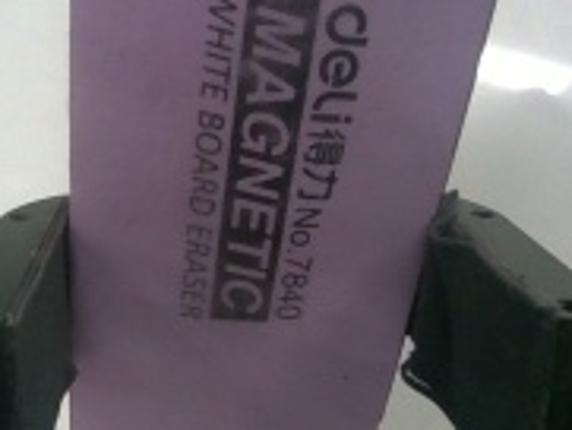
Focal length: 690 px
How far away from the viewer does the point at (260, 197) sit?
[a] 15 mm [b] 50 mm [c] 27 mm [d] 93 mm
[d] 93 mm
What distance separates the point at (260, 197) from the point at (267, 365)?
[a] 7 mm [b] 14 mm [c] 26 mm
[c] 26 mm
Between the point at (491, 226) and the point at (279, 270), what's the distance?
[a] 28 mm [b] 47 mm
[a] 28 mm
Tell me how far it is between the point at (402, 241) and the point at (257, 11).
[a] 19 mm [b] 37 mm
[b] 37 mm
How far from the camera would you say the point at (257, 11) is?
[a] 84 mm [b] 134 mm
[a] 84 mm
